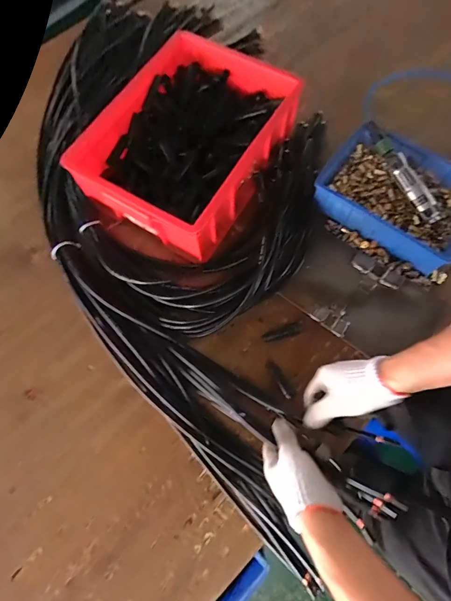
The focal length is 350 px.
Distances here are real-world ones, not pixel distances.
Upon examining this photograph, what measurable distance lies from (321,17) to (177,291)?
37.07 inches

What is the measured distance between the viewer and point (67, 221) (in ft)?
2.38

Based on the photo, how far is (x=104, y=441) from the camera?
615mm

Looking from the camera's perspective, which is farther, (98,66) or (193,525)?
(98,66)

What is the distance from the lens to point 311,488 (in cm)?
43.4

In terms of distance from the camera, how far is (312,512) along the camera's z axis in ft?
1.36

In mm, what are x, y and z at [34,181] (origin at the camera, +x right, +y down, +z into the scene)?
(-434, -270, 798)

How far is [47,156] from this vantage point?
788mm

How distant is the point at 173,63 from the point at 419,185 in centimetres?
56.3

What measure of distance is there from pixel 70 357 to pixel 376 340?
58.0 centimetres

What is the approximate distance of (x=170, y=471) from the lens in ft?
1.95

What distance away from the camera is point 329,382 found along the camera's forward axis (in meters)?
0.49

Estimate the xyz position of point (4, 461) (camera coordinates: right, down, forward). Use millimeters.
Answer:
(-375, 275, 599)

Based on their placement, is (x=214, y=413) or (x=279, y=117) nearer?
(x=214, y=413)

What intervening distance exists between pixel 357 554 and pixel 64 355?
1.846 ft

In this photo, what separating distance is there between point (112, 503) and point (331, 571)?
0.37 meters

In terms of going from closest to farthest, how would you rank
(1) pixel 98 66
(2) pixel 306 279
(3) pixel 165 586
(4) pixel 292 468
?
1. (4) pixel 292 468
2. (3) pixel 165 586
3. (2) pixel 306 279
4. (1) pixel 98 66

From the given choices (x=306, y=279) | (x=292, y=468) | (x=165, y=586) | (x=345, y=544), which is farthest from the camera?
(x=306, y=279)

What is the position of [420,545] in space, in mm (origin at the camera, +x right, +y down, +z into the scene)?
(291, 365, 524)

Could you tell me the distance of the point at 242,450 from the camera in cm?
58.4

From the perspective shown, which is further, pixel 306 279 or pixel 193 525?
pixel 306 279

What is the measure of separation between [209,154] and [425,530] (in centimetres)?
72.7

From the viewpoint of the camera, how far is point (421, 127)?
33.84 inches
